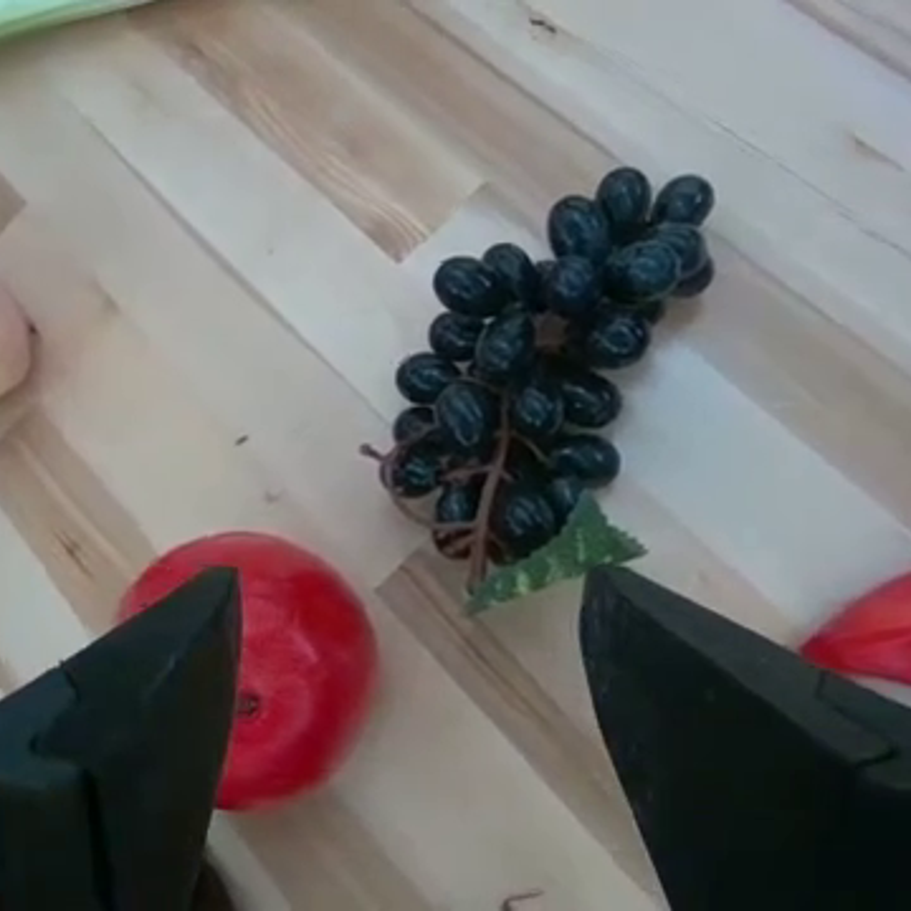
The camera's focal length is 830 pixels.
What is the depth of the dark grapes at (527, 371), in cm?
25.0
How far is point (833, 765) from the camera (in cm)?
5.8
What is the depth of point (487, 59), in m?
0.309
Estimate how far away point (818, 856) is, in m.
0.060
